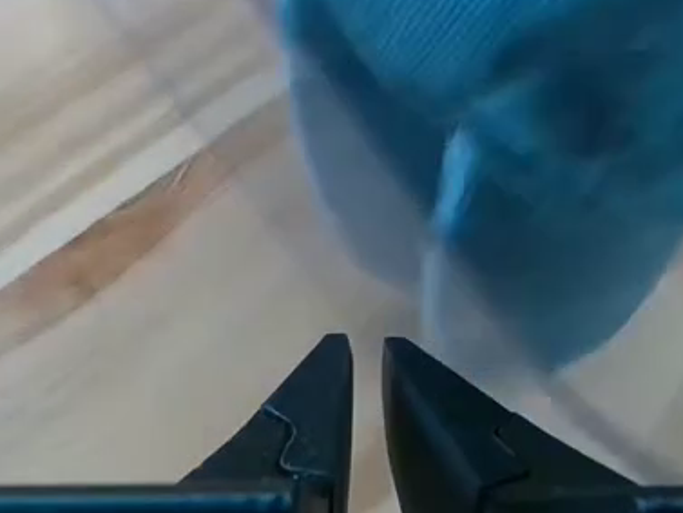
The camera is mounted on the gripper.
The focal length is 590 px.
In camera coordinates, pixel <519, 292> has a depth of 20.3 centimetres.
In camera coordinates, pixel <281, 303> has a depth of 17.7 centimetres.
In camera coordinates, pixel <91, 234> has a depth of 15.9 centimetres.
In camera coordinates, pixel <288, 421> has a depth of 7.0 centimetres.
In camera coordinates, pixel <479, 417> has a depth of 7.3 centimetres.
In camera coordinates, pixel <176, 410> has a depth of 16.2 centimetres.
